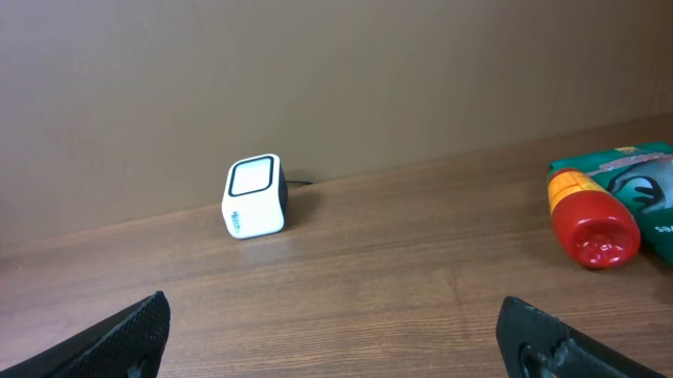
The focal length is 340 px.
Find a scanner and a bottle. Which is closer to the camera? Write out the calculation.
Scanner: pixel (255, 196), depth ~ 50.2 cm
Bottle: pixel (589, 214), depth ~ 30.0 cm
Depths: 30.0 < 50.2
Answer: bottle
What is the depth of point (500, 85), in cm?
55.9
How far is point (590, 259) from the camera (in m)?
0.305
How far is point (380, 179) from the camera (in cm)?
59.9
